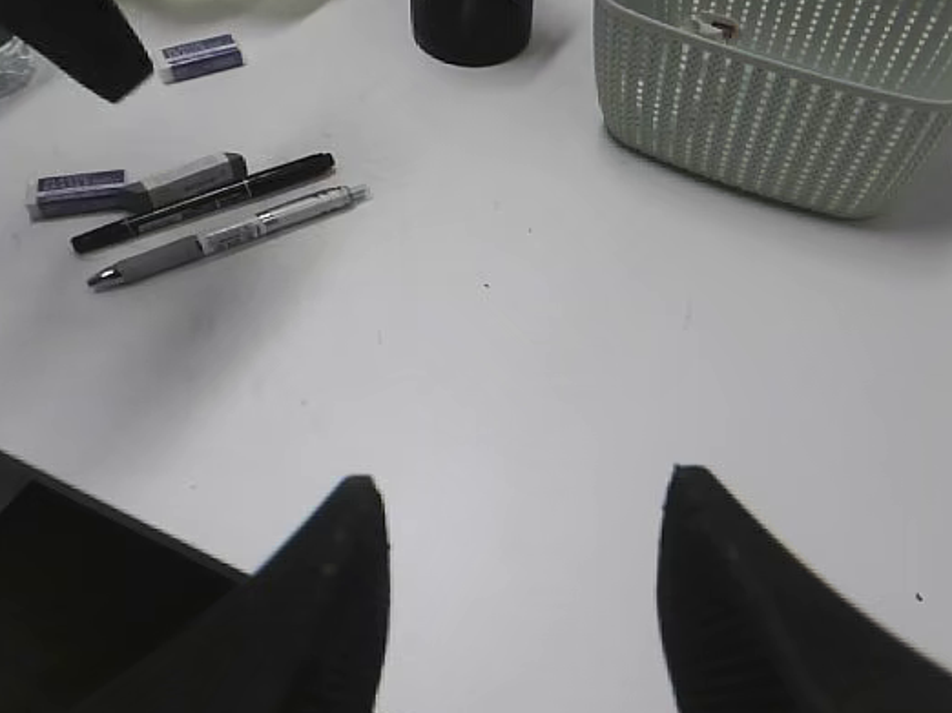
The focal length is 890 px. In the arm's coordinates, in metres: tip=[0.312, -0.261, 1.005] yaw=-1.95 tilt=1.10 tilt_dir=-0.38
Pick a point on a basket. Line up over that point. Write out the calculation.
Basket: pixel (792, 77)
Going straight down, the gripper lands: below the image
Error right in the image ≈ 0.132 m
Error up in the image ≈ 0.313 m
Image right, in the arm's axes = (cos(yaw), sin(yaw)) = (cos(-1.95), sin(-1.95)) = (-0.370, -0.929)
Image up, in the arm's axes = (-sin(yaw), cos(yaw)) = (0.929, -0.370)
Move = error right × image right + error up × image up = 0.132 × (-0.370, -0.929) + 0.313 × (0.929, -0.370) = (0.242, -0.238) m
Goal = tip + move = (0.312, -0.261) + (0.242, -0.238) = (0.554, -0.499) m
Distance to move = √(0.242² + (-0.238)²) = 0.339 m
Lined up before moving (within 0.02 m)? 0.339 ≥ 0.02, so no
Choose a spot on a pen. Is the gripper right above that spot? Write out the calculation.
Pen: pixel (285, 216)
Going straight down, the gripper lands: below the image
Error right in the image ≈ -0.120 m
Error up in the image ≈ 0.292 m
Image right, in the arm's axes = (cos(yaw), sin(yaw)) = (cos(-1.95), sin(-1.95)) = (-0.370, -0.929)
Image up, in the arm's axes = (-sin(yaw), cos(yaw)) = (0.929, -0.370)
Move = error right × image right + error up × image up = -0.120 × (-0.370, -0.929) + 0.292 × (0.929, -0.370) = (0.316, 0.003) m
Goal = tip + move = (0.312, -0.261) + (0.316, 0.003) = (0.628, -0.258) m
Distance to move = √(0.316² + 0.003²) = 0.316 m
Lined up (within 0.02 m)? 0.316 ≥ 0.02, so no
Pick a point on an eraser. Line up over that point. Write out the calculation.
Eraser: pixel (82, 192)
Going straight down, the gripper lands: below the image
Error right in the image ≈ -0.221 m
Error up in the image ≈ 0.301 m
Image right, in the arm's axes = (cos(yaw), sin(yaw)) = (cos(-1.95), sin(-1.95)) = (-0.370, -0.929)
Image up, in the arm's axes = (-sin(yaw), cos(yaw)) = (0.929, -0.370)
Move = error right × image right + error up × image up = -0.221 × (-0.370, -0.929) + 0.301 × (0.929, -0.370) = (0.361, 0.094) m
Goal = tip + move = (0.312, -0.261) + (0.361, 0.094) = (0.673, -0.167) m
Distance to move = √(0.361² + 0.094²) = 0.373 m
Lined up before moving (within 0.02 m)? 0.373 ≥ 0.02, so no
